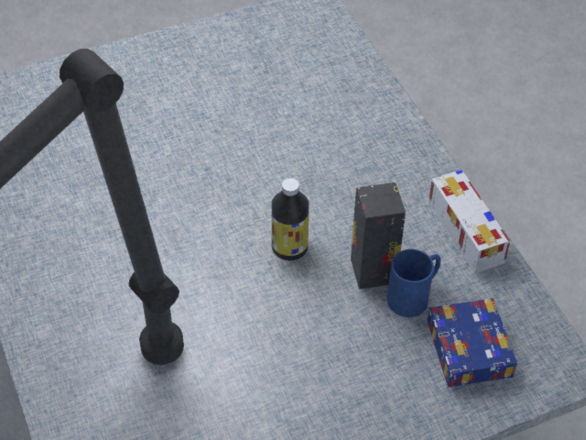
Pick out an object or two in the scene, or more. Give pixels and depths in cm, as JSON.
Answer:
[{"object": "mug", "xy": [408, 292], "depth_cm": 199.5}]

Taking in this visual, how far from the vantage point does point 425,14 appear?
12.096ft

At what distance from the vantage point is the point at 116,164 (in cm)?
157.4

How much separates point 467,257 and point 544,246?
3.313ft

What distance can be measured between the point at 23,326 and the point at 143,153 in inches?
18.29

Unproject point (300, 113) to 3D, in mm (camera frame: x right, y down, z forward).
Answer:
(16, -226, 2386)

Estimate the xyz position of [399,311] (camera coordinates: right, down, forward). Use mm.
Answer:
(193, 165, 2045)

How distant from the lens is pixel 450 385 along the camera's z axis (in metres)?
1.953

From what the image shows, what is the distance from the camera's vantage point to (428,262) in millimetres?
2013

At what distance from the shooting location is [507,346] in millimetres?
1959

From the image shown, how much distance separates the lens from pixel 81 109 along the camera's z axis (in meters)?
1.453

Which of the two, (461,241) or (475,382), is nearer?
(475,382)

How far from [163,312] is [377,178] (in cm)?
60.2

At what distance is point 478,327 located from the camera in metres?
1.985

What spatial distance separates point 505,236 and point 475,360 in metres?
0.268

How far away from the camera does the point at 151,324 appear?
6.282ft

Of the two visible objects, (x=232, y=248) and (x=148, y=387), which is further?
(x=232, y=248)

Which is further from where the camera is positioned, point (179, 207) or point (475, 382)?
point (179, 207)
